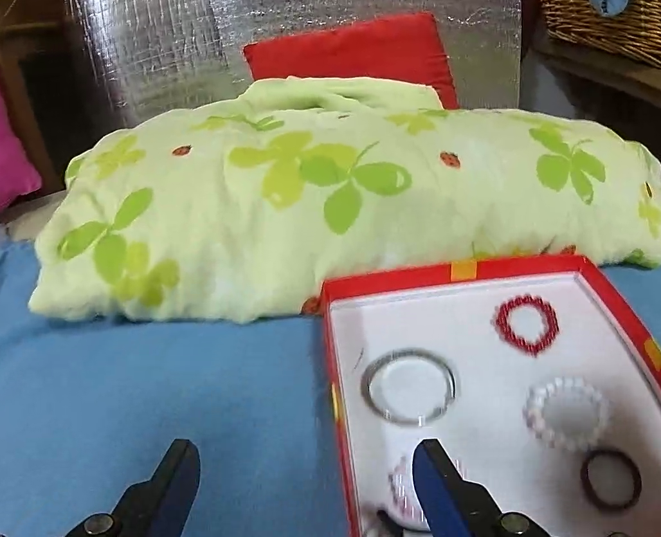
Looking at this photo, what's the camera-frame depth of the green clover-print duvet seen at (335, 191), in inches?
~12.3 in.
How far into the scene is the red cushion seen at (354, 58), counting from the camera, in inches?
~28.6 in.
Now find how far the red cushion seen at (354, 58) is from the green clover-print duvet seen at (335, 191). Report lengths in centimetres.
~55.9 cm.
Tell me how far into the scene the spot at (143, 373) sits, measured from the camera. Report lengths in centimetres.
~30.1 cm.
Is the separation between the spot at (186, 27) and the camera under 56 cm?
No.
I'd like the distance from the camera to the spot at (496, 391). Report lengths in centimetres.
~25.1 cm.
